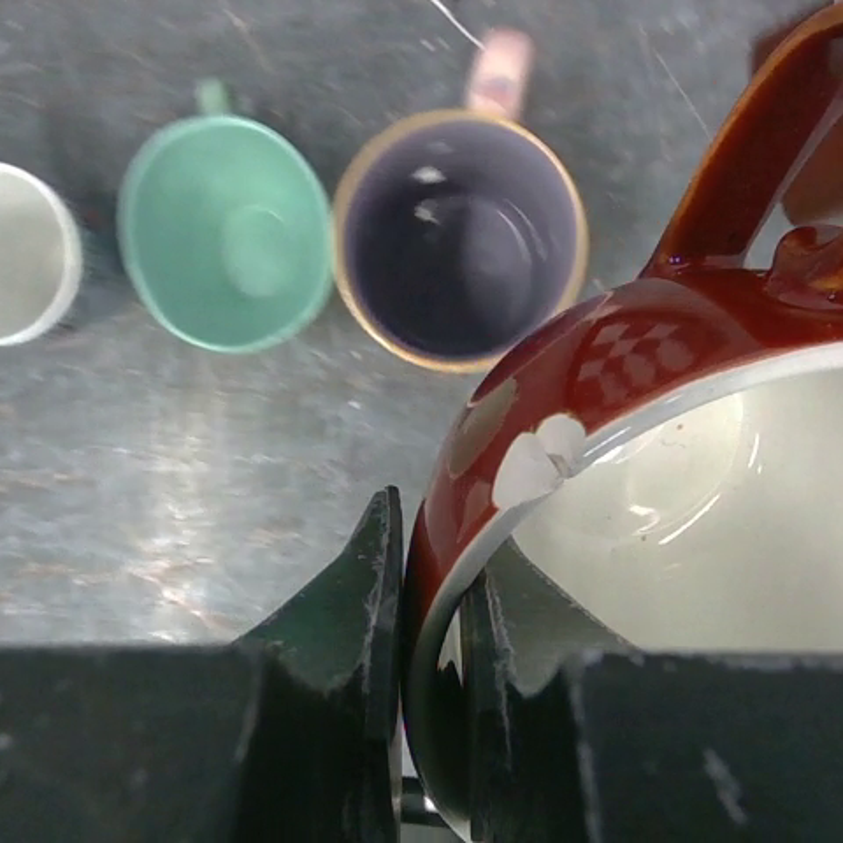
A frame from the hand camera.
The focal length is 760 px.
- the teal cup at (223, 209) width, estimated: 9.7 centimetres
